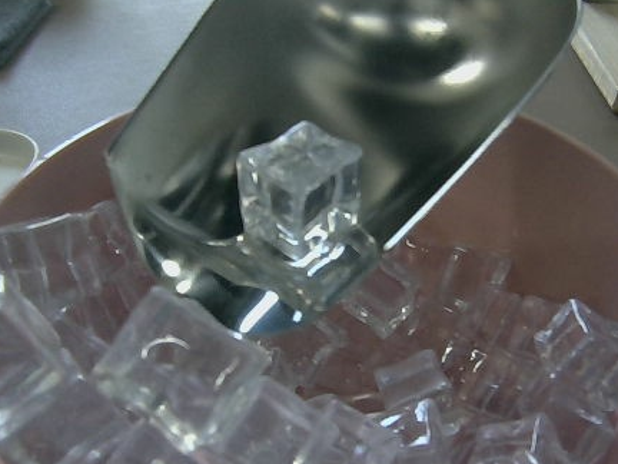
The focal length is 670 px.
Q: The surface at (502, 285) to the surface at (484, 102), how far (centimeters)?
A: 8.8
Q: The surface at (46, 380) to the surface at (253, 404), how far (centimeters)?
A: 4.5
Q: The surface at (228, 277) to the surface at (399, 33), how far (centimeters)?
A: 9.1
